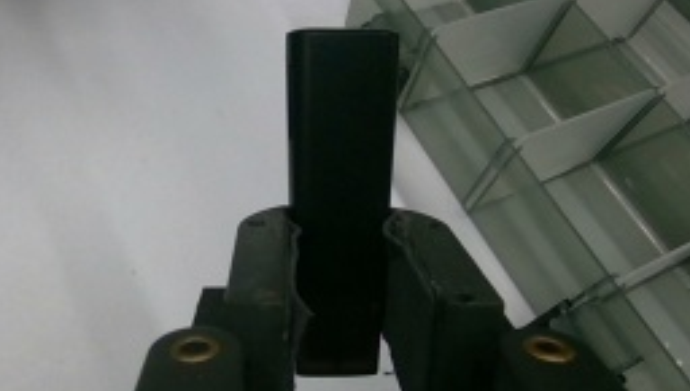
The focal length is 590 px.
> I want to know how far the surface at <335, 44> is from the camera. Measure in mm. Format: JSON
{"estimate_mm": 86}
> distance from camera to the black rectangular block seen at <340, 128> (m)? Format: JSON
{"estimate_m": 0.090}
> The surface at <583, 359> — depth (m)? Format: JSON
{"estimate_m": 0.070}
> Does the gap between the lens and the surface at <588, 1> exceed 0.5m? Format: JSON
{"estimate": false}
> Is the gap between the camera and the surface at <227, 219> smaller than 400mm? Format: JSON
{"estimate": true}
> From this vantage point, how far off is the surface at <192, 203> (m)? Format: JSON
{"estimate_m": 0.197}
